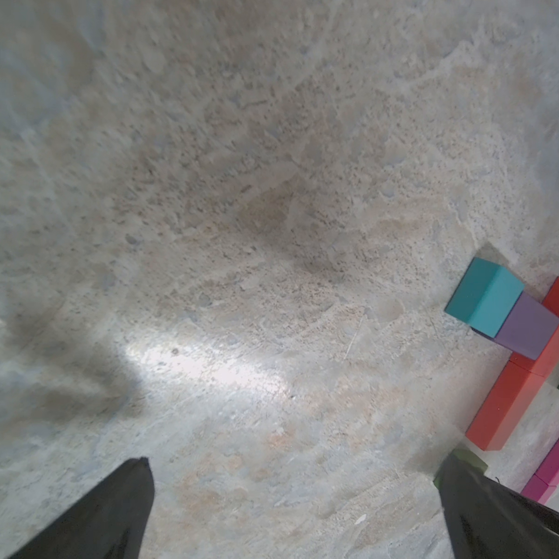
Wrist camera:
- Please tell me the depth of the purple block at column 528, row 329 as seen from the camera. Give it in cm.
- 17.6 cm
- What's the depth to the teal block at column 484, row 297? Give it in cm.
- 14.8 cm
- I need the width of the teal block at column 484, row 297. Give it in cm.
- 3.0 cm
